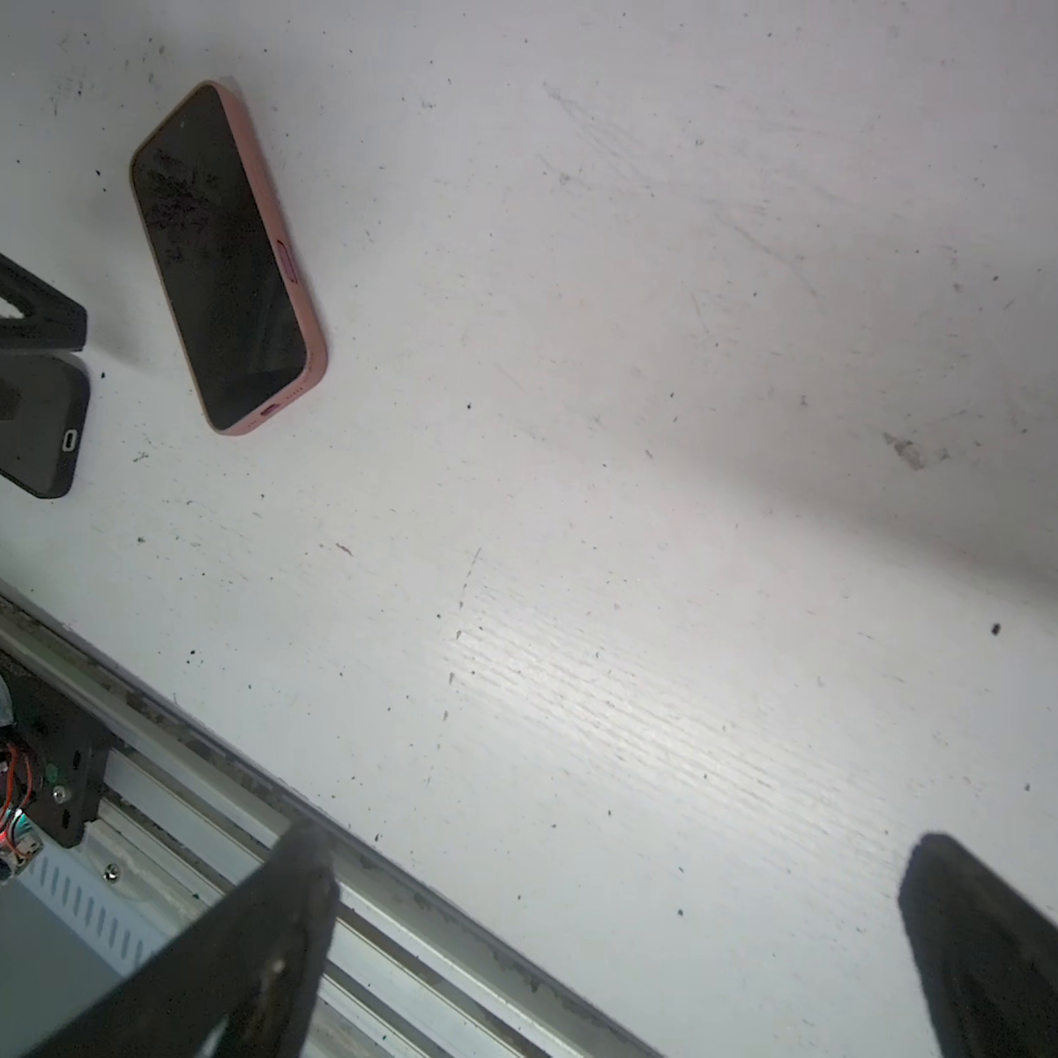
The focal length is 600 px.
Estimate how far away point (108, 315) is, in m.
0.33
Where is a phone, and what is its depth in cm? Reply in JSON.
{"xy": [221, 247], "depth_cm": 29.0}
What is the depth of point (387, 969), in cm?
27.5
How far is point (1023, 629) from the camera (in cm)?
18.8
